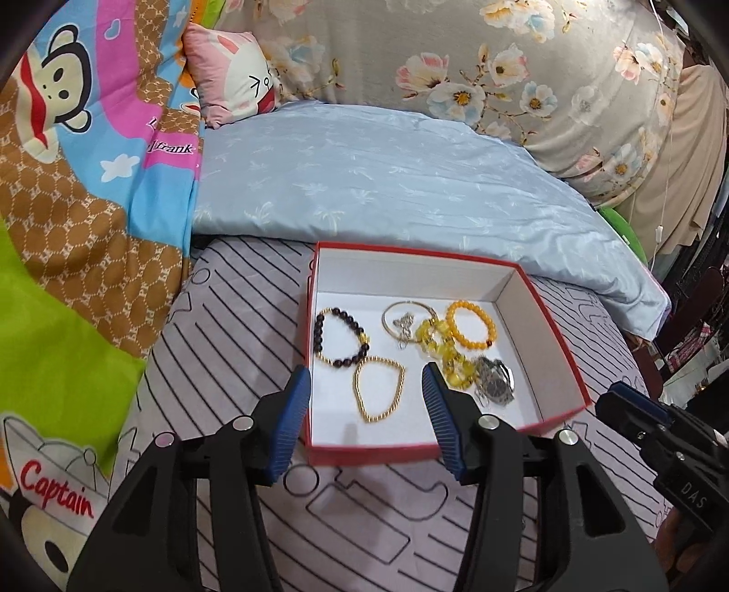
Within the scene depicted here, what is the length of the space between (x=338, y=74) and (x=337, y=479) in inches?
42.98

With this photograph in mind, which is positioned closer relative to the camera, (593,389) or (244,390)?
(244,390)

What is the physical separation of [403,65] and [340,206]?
2.609 ft

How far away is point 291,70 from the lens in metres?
0.733

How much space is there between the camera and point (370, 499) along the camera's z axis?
6.41 inches

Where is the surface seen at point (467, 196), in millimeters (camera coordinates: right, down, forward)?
(191, -183, 473)

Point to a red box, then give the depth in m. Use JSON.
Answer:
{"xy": [549, 325], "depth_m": 0.234}

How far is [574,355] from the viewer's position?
28.7 centimetres

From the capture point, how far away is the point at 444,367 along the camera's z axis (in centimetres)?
25.1

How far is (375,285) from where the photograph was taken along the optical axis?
0.967ft

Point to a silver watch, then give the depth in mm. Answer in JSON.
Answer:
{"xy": [495, 385], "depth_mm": 232}

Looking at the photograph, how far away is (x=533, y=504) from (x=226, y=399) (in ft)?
0.919

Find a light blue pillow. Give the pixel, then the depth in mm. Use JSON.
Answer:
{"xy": [387, 182], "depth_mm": 441}

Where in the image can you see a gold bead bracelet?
(381,390)

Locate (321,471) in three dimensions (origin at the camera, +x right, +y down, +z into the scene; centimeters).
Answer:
(-3.1, 12.7, 17.2)

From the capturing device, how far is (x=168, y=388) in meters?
0.184

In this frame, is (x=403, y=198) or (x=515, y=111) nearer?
(x=403, y=198)

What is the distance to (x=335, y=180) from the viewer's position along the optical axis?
16.10 inches

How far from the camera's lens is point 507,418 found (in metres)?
0.220

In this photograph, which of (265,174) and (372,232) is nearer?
(372,232)

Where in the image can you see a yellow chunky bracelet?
(444,351)

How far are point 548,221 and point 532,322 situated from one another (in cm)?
37.2

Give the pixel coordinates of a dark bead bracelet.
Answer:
(340, 339)
